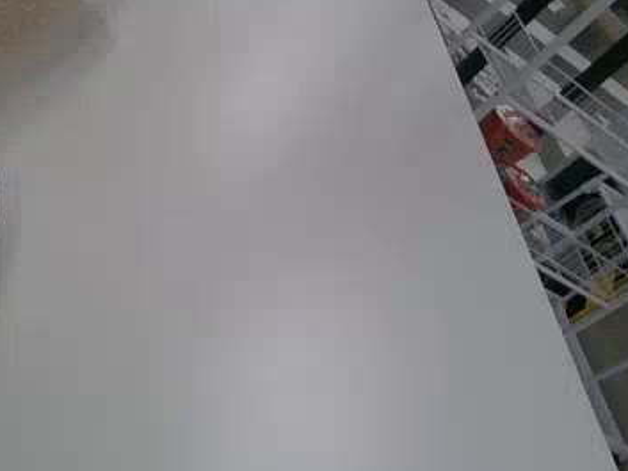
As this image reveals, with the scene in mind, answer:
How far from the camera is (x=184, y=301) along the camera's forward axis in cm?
24.9

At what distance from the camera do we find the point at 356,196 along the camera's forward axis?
14.95 inches

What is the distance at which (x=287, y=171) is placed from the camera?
352 mm

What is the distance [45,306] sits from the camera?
0.688ft

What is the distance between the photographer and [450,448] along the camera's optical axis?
0.965 ft

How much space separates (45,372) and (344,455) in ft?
0.362

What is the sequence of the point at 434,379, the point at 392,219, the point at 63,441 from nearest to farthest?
the point at 63,441, the point at 434,379, the point at 392,219

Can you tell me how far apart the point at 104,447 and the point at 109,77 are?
17.6 cm

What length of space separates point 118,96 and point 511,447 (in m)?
0.231

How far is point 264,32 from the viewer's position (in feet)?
1.450

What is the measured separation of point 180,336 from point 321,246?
0.350ft

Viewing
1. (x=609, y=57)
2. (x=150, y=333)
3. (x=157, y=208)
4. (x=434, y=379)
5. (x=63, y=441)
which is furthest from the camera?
(x=609, y=57)

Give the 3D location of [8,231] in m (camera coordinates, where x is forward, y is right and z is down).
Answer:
(0.217, -0.099, -0.001)

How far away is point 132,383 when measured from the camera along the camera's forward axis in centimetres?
21.4

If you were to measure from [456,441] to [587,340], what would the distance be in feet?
6.956

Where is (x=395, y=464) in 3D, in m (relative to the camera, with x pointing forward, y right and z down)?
(0.267, 0.029, 0.084)

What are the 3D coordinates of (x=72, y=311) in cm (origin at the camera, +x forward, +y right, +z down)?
(21.5, -7.6, 2.4)

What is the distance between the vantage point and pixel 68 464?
18.4cm

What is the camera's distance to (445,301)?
367 millimetres

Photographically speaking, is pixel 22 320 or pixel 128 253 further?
pixel 128 253

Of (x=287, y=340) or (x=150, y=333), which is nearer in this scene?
(x=150, y=333)

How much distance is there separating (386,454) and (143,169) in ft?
0.475

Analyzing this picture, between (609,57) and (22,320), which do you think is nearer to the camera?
(22,320)
